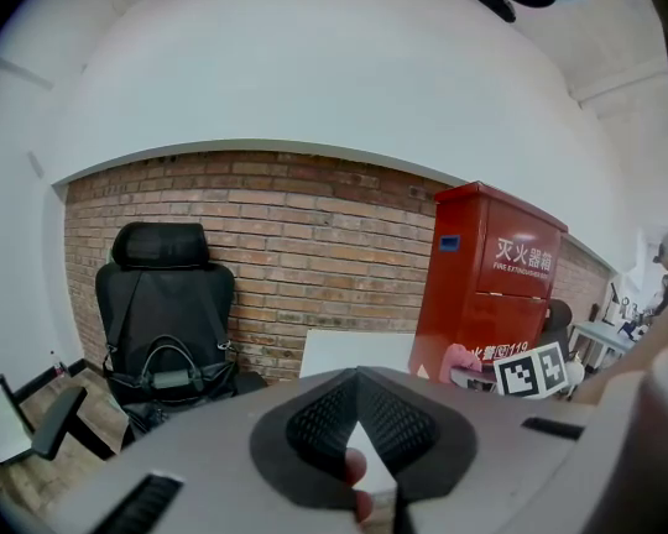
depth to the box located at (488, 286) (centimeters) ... 31.4
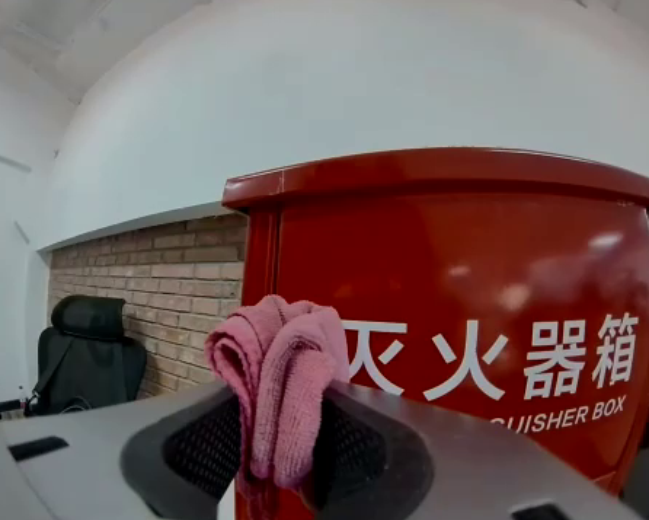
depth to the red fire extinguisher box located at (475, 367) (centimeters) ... 10.3
